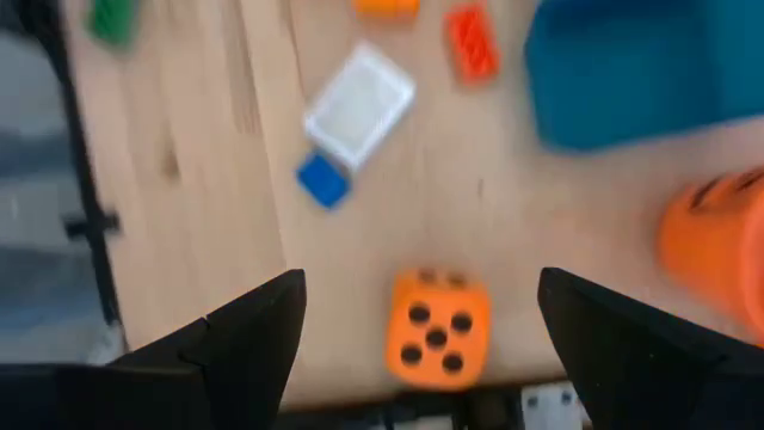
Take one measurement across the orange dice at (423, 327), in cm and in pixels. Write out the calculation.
Actual span ≈ 7.5 cm
Edge pixels: (389, 324), (488, 335)
Apparent span = √((488 - 389)² + (335 - 324)²) = 100 px
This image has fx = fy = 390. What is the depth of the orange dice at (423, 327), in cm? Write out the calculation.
Depth = focal length · actual span / apparent span = 390 · 7.5 / 100 = 29.2 cm
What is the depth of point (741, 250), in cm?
23.4
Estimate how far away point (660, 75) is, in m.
0.345
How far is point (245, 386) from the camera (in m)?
0.071
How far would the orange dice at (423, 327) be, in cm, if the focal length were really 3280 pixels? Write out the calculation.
Depth = focal length · actual span / apparent span = 3280 · 7.5 / 100 = 246.0 cm
